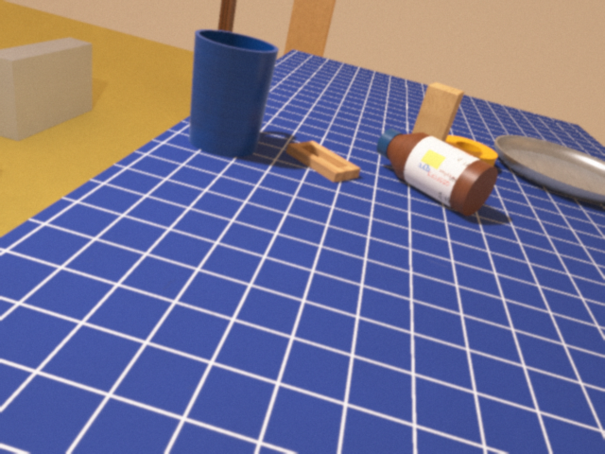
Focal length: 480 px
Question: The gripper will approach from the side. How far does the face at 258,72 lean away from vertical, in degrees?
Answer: 2

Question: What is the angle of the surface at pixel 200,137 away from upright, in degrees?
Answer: 3

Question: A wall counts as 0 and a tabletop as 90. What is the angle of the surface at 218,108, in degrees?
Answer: 2

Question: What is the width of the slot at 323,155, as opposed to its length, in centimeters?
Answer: 1.8

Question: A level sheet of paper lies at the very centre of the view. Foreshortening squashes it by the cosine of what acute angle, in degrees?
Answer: 61

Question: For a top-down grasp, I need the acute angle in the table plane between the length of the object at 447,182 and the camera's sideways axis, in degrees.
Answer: 49

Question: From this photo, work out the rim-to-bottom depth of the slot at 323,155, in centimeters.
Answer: 0.7

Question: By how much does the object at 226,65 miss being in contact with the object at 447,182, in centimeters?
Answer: 12.2

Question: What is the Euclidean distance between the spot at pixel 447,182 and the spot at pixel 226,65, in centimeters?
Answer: 22.0

